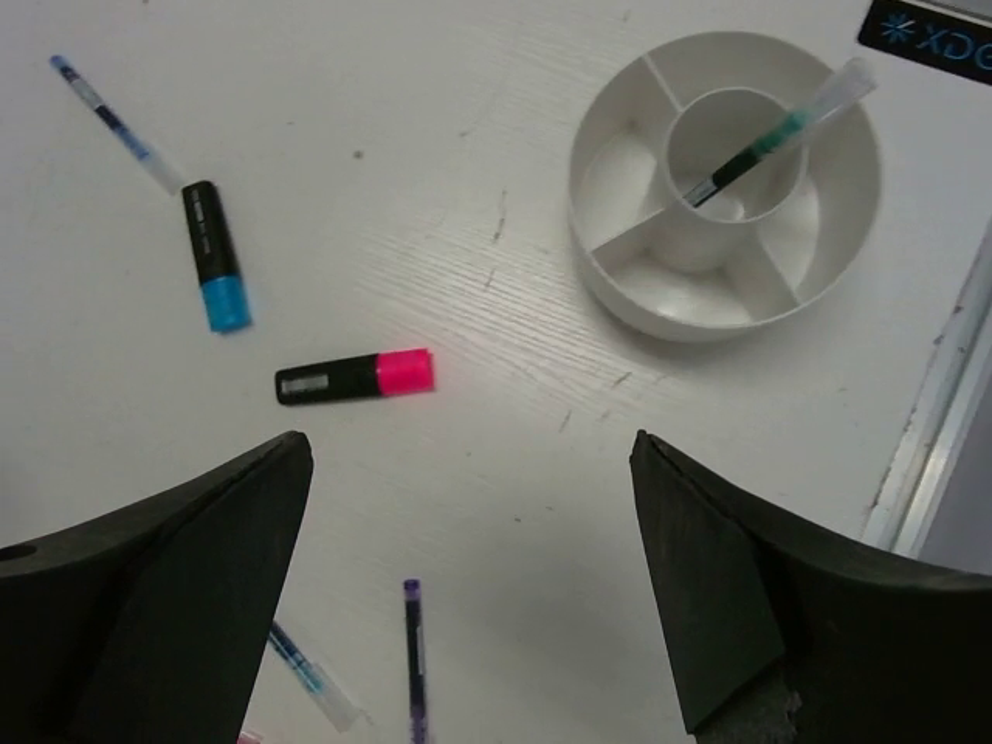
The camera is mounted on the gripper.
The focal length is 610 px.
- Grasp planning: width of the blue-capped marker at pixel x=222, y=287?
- Looks like 26 millimeters.
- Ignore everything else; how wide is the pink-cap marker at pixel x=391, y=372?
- Around 25 millimeters, I'd say.
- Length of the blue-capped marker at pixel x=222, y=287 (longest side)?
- Probably 107 millimeters.
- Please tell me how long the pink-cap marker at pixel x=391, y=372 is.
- 105 millimeters end to end.
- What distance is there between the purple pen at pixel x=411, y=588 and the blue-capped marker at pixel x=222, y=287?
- Looks like 235 millimeters.
